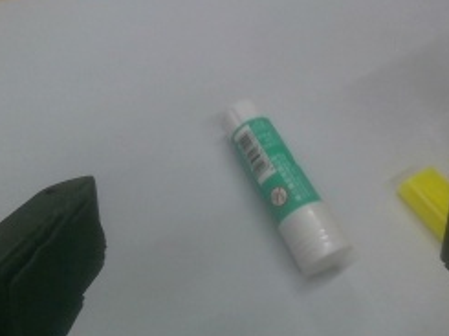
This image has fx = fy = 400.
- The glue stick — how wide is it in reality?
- Best guess: 2.3 cm.
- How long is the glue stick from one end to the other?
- close to 9.7 cm
